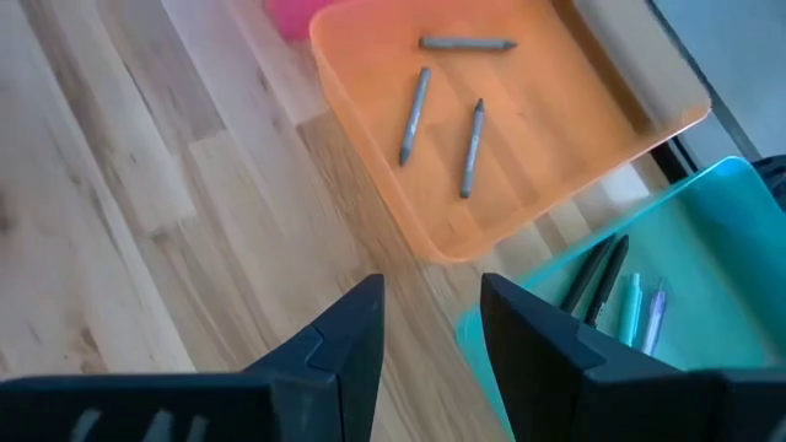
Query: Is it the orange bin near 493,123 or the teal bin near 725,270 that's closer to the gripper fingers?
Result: the orange bin
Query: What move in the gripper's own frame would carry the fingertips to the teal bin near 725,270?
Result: right 27.6 cm; down 10.7 cm; forward 21.5 cm
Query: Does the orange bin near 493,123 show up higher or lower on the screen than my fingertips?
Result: higher
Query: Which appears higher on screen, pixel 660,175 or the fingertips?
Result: pixel 660,175
